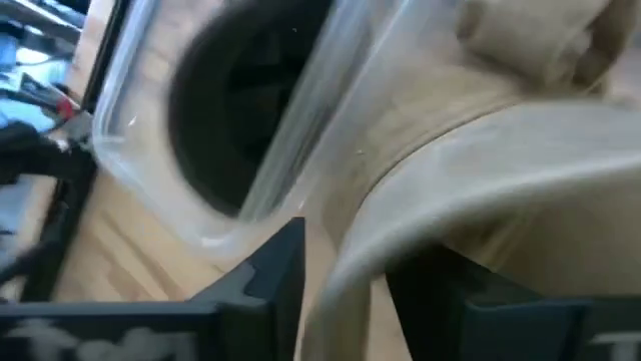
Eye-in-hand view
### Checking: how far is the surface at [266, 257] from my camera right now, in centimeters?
7.5 centimeters

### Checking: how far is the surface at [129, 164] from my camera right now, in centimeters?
26.0 centimeters

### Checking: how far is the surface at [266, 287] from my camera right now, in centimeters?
6.2 centimeters

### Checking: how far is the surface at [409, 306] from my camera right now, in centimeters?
8.3 centimeters

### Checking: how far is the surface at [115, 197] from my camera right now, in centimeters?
48.6 centimeters

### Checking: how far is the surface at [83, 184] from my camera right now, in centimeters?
50.8 centimeters

